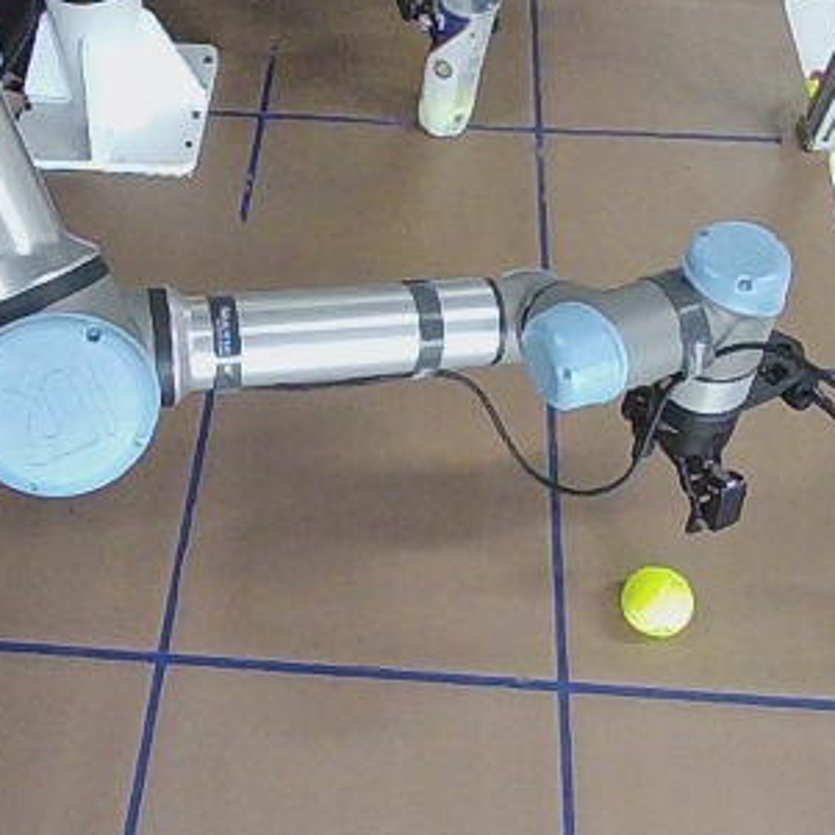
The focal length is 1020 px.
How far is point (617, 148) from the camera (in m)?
1.449
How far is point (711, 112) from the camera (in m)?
1.497
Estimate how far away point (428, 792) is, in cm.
95.3
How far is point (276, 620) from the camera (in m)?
1.048
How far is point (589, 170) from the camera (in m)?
1.426
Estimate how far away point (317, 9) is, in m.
1.628
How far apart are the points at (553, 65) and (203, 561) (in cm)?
93.8
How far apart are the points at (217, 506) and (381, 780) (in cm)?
33.6
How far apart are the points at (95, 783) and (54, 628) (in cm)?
16.3
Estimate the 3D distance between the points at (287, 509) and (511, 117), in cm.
70.4
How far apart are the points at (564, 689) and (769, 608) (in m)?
0.238
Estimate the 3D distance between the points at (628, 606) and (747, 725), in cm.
15.3
